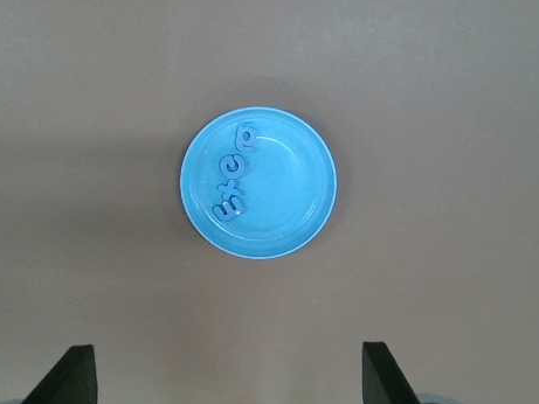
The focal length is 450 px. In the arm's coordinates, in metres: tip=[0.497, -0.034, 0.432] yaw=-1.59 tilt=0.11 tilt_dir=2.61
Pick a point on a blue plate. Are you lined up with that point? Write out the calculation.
Blue plate: pixel (257, 172)
Spot straight below the gripper: (265, 161)
Gap right in the image: about -0.011 m
Gap up in the image: about -0.015 m
Image right, in the arm's axes = (cos(yaw), sin(yaw)) = (cos(-1.59), sin(-1.59)) = (-0.019, -1.000)
Image up, in the arm's axes = (-sin(yaw), cos(yaw)) = (1.000, -0.019)
Move = gap right * image right + gap up * image up = -0.011 * (-0.019, -1.000) + (-0.015) * (1.000, -0.019) = (-0.015, 0.011) m
Target = tip + move = (0.497, -0.034) + (-0.015, 0.011) = (0.482, -0.023) m
Distance to move = sqrt((-0.015)^2 + 0.011^2) = 0.019 m
Lined up (within 0.02 m)? 0.019 < 0.02, so yes
